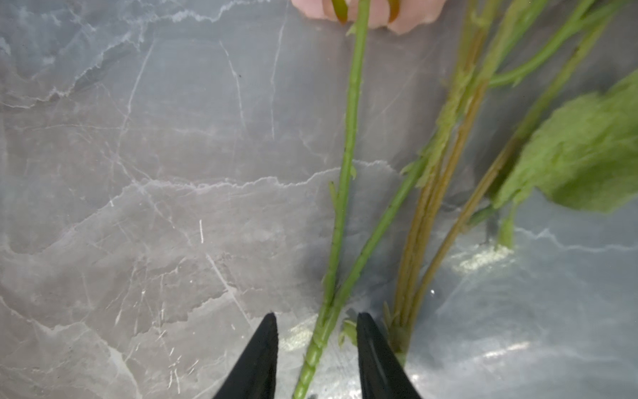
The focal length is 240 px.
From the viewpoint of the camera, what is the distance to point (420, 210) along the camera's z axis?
92 mm

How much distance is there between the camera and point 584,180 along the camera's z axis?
0.078 metres

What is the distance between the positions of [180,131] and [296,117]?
0.069 meters

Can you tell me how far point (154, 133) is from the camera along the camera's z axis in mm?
137

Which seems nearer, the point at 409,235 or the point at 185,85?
the point at 409,235

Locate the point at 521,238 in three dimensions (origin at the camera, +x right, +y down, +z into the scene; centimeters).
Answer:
(7.4, 1.3, 8.9)

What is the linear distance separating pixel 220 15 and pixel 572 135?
0.155 meters

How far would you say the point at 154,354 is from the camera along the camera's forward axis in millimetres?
147

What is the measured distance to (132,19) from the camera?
0.136 m

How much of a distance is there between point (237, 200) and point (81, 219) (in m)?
0.123

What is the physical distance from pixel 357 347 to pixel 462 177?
0.249 ft

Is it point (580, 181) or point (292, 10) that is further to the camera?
point (292, 10)

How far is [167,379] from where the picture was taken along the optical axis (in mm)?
145

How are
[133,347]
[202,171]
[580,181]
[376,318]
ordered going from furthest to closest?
[133,347]
[202,171]
[376,318]
[580,181]

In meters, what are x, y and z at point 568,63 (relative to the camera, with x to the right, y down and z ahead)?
(0.079, -0.040, 0.074)

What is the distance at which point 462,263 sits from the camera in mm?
95

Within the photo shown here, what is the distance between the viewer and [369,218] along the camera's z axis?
0.341 ft

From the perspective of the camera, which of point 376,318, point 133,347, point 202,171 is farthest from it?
point 133,347

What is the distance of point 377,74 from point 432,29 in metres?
0.025

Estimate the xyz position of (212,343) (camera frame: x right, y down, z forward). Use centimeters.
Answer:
(-5.8, 7.3, 13.3)

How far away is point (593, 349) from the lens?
0.085 metres

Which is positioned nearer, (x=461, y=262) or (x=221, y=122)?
(x=461, y=262)

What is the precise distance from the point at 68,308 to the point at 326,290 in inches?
7.46
